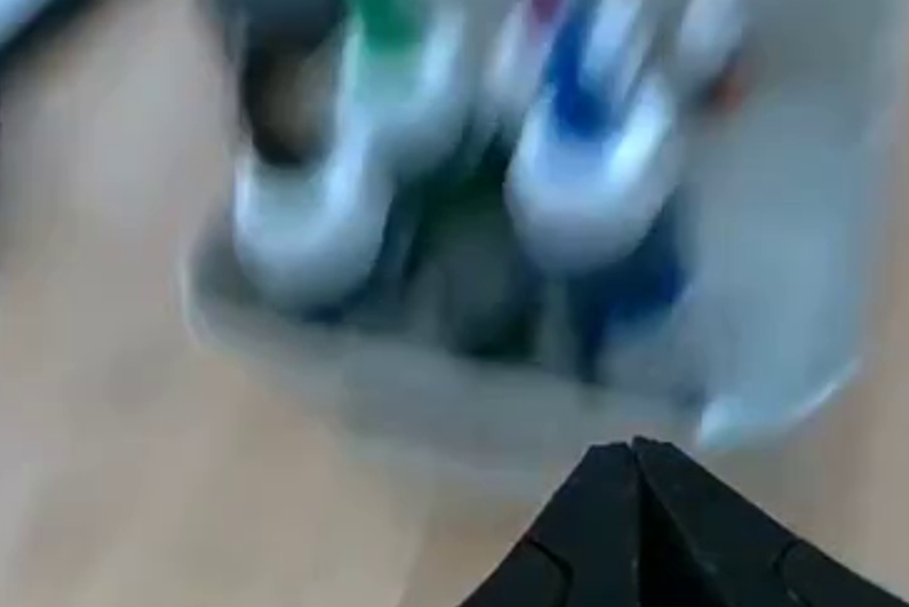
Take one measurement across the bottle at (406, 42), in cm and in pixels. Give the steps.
Real size ≈ 2.4 cm
Opposite edges: (345, 36), (465, 48)
Size in pixels = √((465 - 345)² + (48 - 36)²) = 121 px
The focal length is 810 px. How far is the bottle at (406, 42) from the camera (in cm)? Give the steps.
Depth = focal length · real size / size in pixels = 810 · 2.4 / 121 = 16.1 cm
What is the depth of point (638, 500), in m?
0.087
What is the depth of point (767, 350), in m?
0.225
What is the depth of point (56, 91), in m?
0.377
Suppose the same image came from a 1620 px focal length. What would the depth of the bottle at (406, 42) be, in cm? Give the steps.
Depth = focal length · real size / size in pixels = 1620 · 2.4 / 121 = 32.1 cm
